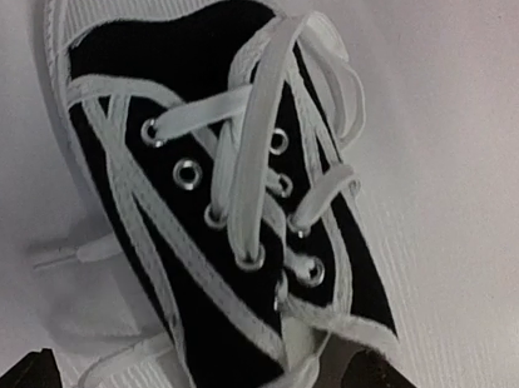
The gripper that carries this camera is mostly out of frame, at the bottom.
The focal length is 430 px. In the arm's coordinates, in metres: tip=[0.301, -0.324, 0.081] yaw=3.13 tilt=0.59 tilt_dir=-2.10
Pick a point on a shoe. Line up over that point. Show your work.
Shoe: at (208, 107)
Where the gripper would land: (188, 349)
Offset right in the image ≈ 0.009 m
Offset up in the image ≈ 0.068 m
Image right, in the arm's axes = (cos(yaw), sin(yaw)) = (cos(3.13), sin(3.13)) = (-1.000, 0.012)
Image up, in the arm's axes = (-sin(yaw), cos(yaw)) = (-0.012, -1.000)
Move = offset right · image right + offset up · image up = 0.009 · (-1.000, 0.012) + 0.068 · (-0.012, -1.000) = (-0.010, -0.068) m
New position = tip + move = (0.301, -0.324) + (-0.010, -0.068) = (0.291, -0.392) m
Length of the move = √((-0.010)² + (-0.068)²) = 0.069 m
Lined up before moving (within 0.02 m)? 0.069 ≥ 0.02, so no
